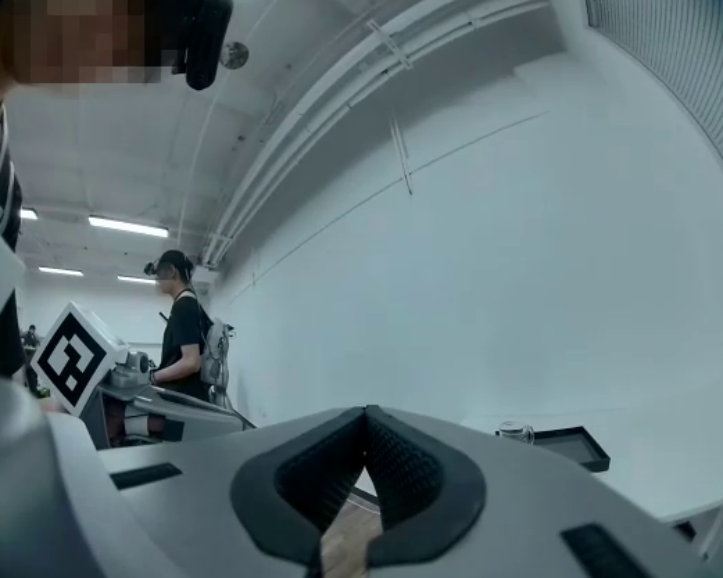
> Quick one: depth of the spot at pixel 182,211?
229 centimetres, roughly.
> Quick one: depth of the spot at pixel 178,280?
94 centimetres, roughly.
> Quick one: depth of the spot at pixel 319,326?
162 centimetres, roughly.
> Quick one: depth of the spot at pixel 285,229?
227 centimetres, roughly.
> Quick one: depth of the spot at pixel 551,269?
67 centimetres, roughly.
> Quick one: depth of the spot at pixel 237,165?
217 centimetres, roughly.
